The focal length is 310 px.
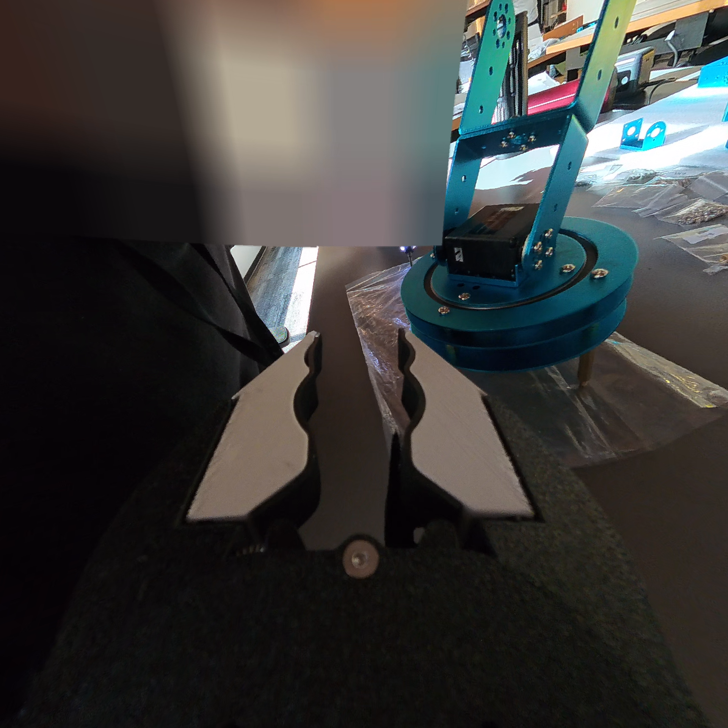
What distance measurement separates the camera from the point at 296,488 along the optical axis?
68mm

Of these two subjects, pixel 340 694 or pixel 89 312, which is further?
pixel 89 312

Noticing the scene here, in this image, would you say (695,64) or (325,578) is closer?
(325,578)

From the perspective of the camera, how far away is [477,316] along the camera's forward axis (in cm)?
15.2

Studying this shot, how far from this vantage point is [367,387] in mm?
253

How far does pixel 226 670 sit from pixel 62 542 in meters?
0.178

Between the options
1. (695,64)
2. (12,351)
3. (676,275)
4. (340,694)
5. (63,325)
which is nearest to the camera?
(340,694)

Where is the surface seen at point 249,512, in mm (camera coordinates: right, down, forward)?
(-23, 30, 62)

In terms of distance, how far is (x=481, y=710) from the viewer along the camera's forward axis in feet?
0.122

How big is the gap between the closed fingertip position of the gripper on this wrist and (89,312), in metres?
0.157

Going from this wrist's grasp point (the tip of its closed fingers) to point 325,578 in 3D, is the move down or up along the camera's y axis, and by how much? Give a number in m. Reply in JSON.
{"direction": "down", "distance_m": 0.050}

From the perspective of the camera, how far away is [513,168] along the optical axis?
1.686ft

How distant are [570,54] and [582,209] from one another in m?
2.293

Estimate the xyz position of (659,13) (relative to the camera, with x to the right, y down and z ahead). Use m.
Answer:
(1.146, -1.363, 1.186)

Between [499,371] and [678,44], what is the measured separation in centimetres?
199.1

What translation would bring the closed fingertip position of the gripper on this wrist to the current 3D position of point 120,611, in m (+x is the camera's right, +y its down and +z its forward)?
(-0.038, 0.055, -0.103)

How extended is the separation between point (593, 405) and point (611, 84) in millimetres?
686

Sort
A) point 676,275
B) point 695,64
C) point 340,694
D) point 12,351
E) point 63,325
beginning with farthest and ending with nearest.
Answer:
point 695,64 → point 676,275 → point 63,325 → point 12,351 → point 340,694

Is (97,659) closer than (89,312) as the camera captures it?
Yes

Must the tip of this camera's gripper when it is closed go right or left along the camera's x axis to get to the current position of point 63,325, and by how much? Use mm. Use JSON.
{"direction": "left", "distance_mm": 157}

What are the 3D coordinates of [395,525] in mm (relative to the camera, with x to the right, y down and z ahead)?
(17, 88, 167)

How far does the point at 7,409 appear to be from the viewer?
0.447ft

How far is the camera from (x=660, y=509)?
133 mm

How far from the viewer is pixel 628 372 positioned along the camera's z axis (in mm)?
182

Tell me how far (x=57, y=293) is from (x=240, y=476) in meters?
0.173

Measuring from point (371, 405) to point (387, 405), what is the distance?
1.4 centimetres

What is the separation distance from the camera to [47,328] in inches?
6.06
